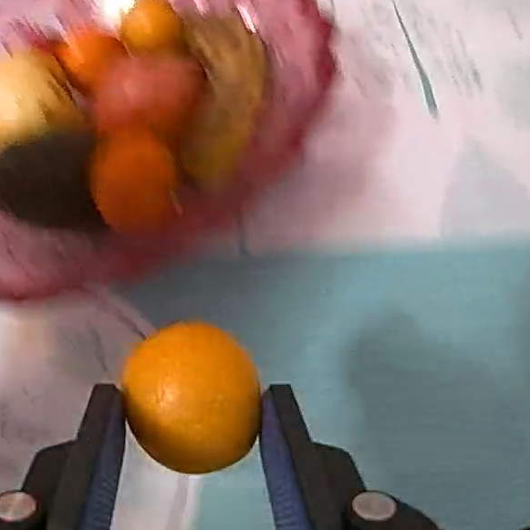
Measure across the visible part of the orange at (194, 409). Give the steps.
Physical size ≈ 3.3 cm
Edge pixels: (175, 325), (209, 472)
Size in the image = √((209 − 175)² + (472 − 325)²) = 151 px
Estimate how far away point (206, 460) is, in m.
0.11
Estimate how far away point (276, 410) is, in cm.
10.7
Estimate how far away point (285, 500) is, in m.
0.09
